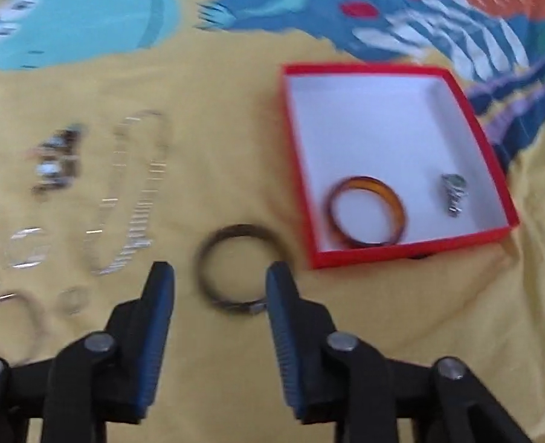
point [84, 303] depth from viewpoint:
0.268 m
sensor-to-point [496, 202] distance:
0.322 m
farther object (point [126, 142] | point [150, 251]):
point [126, 142]
line length point [496, 202] to point [150, 251]:
0.329 m
depth reading for point [303, 318]:
0.095 m
